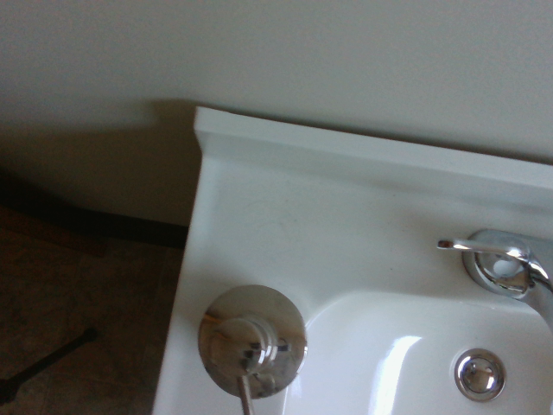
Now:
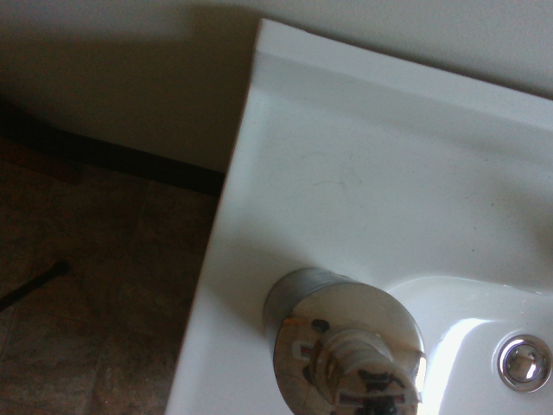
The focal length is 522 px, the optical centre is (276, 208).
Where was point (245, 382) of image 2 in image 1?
[213, 390]
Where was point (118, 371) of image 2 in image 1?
out of view
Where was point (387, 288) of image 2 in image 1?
[323, 307]
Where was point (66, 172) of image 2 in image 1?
[92, 246]
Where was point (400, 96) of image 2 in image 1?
[308, 152]
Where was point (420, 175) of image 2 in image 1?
[343, 212]
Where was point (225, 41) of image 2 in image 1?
[183, 124]
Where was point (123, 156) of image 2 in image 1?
[141, 226]
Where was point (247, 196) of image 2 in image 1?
[207, 240]
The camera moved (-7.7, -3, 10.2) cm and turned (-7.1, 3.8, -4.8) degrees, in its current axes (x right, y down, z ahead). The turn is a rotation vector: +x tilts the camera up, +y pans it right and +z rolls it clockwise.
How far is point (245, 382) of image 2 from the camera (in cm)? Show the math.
In image 1: (213, 390)
Lens distortion: small
With the camera's turn undone = (213, 390) rotated by (7.1, -3.8, 4.8) degrees = (168, 315)
Shift in x = 168 - 245 = -77 px
Pixels from centre = 168 - 276 = -108 px
Depth = (focal length * move right - pixels from centre * move ahead) / shift = (522 * (-7.7) - (-108) * 10.2) / (-77) = (-4019.4 - (-1101.6)) / (-77) = -2917.8 / (-77) = 37.9 cm
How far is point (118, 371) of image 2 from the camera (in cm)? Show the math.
In image 1: out of view, so can't triangulate
Depth ≈ 125.5 cm
